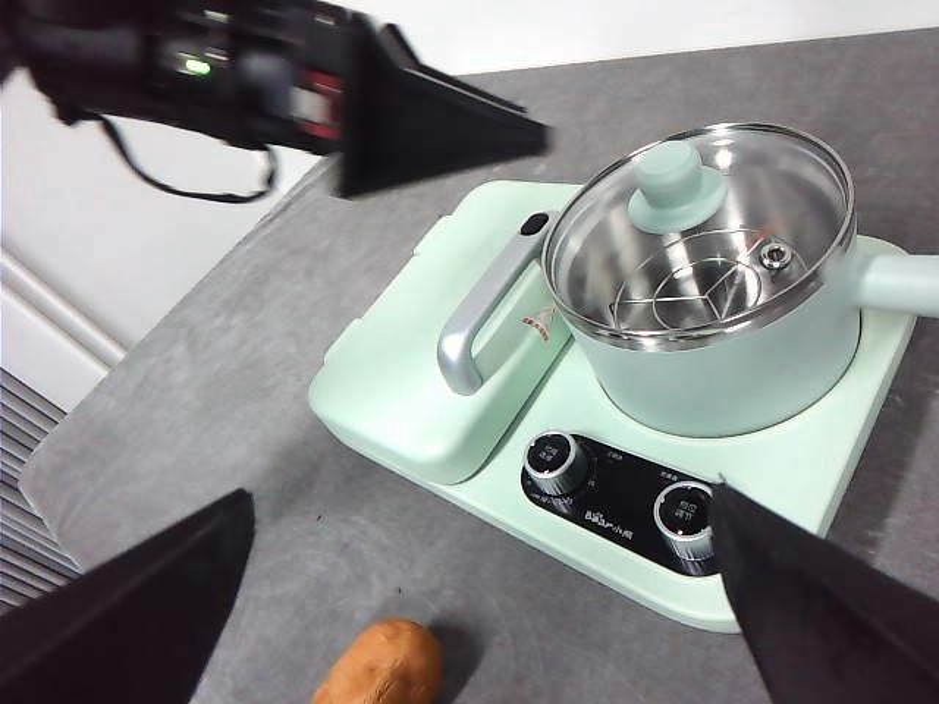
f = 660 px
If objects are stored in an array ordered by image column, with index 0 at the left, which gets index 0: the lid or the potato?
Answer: The potato.
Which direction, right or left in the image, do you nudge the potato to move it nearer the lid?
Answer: Right.
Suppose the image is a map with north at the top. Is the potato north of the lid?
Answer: No.
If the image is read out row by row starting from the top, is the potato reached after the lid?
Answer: Yes.
